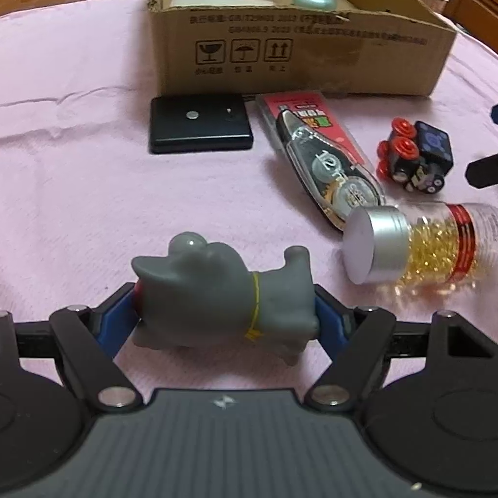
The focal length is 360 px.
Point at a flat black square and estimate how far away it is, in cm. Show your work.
Location: (201, 123)
Edge pixels: (149, 125), (249, 121)
Size in pixels = √((249 − 149)² + (125 − 121)²) = 100 px
Real size ≈ 6.8 cm
Distance = focal length × real size / size in pixels = 360 × 6.8 / 100 = 24.5 cm
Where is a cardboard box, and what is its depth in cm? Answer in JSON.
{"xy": [301, 58], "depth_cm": 24.9}
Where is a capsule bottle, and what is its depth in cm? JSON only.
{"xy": [422, 247], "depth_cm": 15.4}
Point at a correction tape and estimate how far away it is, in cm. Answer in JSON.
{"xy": [330, 174], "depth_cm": 20.1}
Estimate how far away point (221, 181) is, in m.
0.221
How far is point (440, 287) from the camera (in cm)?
18.2
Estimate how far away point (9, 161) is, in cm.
22.1
